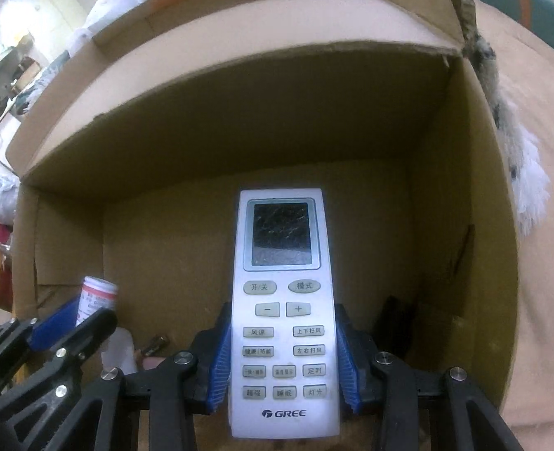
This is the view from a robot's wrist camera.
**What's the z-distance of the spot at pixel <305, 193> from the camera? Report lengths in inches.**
It's about 5.1 inches away.

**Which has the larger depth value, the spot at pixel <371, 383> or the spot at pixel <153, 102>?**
That's the spot at pixel <153, 102>.

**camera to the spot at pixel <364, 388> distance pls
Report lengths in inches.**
Estimated at 2.4 inches.

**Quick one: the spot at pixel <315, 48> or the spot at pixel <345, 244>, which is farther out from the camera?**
That would be the spot at pixel <345, 244>.

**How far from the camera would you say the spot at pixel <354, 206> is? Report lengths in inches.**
That's 6.3 inches.

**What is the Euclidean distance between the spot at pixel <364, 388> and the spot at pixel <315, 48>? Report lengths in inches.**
They're about 4.3 inches apart.

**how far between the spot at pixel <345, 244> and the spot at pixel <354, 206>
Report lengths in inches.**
approx 1.0 inches

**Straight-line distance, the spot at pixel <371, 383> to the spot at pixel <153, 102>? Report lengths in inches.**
5.2 inches or so.

